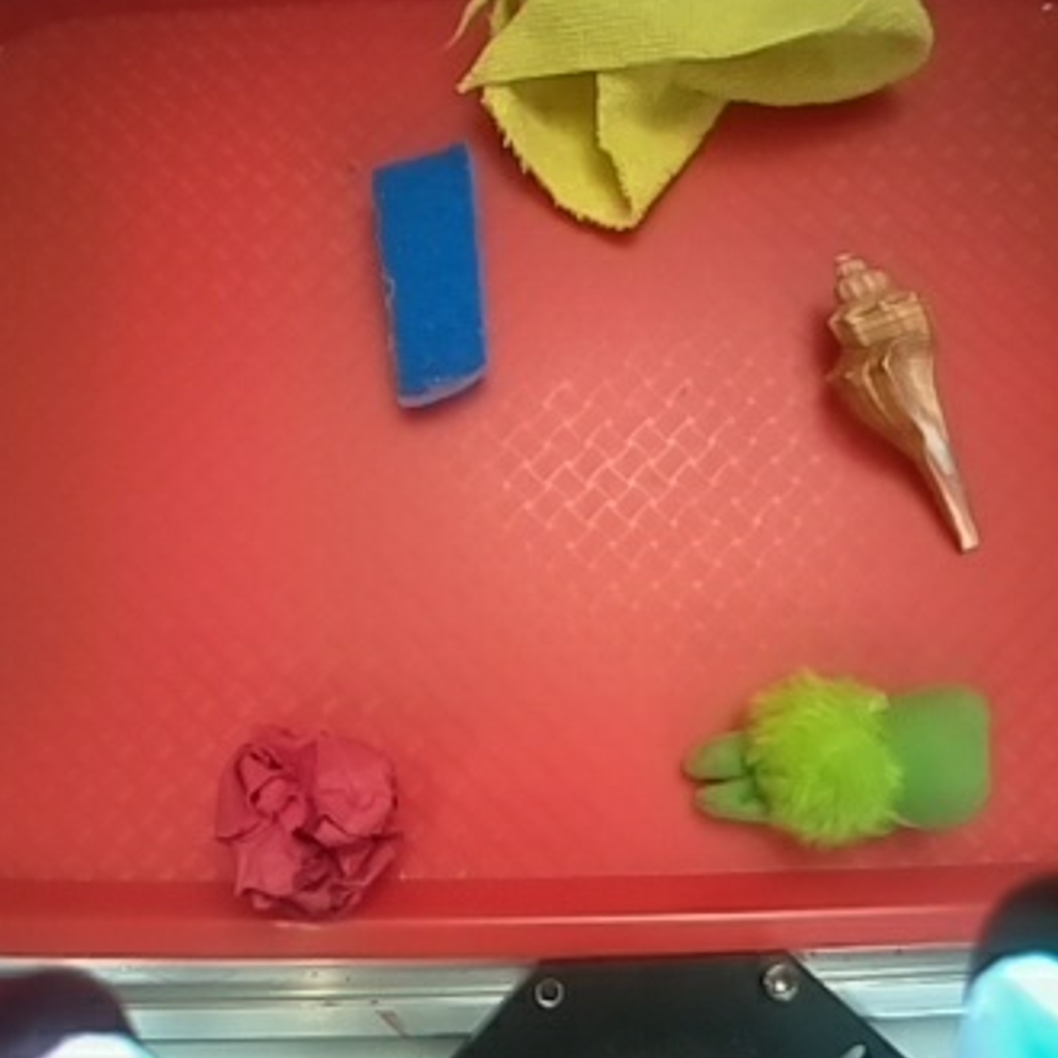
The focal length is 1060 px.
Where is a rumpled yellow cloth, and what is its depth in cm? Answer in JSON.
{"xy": [678, 56], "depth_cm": 27.8}
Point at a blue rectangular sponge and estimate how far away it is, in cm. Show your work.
Position in the image: (431, 277)
Edge pixels: (421, 155), (443, 397)
Span in pixels = sqrt((443 - 421)^2 + (397 - 155)^2) = 243 px
Actual span ≈ 6.8 cm
Depth = focal length * actual span / span in pixels = 1060 * 6.8 / 243 = 29.7 cm
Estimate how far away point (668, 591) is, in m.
0.293
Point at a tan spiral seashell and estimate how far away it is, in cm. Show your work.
Position in the image: (899, 395)
Edge pixels: (854, 415), (939, 396)
Span in pixels = sqrt((939 - 854)^2 + (415 - 396)^2) = 87 px
Actual span ≈ 2.2 cm
Depth = focal length * actual span / span in pixels = 1060 * 2.2 / 87 = 26.8 cm
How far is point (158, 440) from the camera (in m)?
0.296
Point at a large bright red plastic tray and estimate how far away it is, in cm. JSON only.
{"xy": [84, 17], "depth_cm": 31.0}
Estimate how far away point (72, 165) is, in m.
0.305
